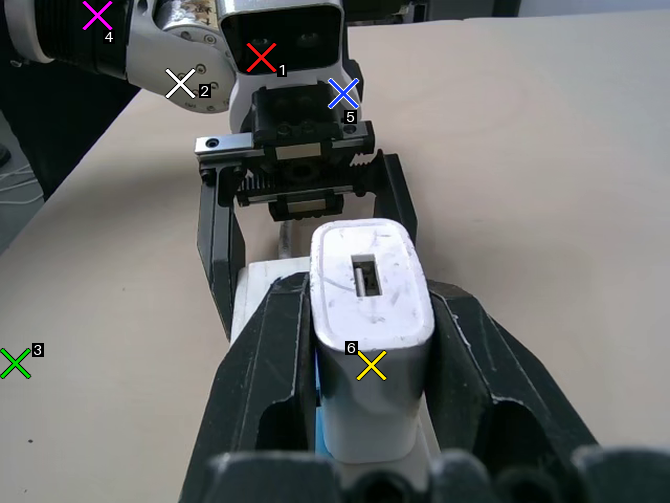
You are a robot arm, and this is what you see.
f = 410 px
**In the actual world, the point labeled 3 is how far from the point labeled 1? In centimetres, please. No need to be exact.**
16 cm

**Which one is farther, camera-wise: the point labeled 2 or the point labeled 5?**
The point labeled 2

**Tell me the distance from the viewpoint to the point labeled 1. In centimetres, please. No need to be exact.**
16 cm

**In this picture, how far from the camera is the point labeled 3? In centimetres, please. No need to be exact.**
17 cm

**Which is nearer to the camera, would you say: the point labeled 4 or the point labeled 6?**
The point labeled 6

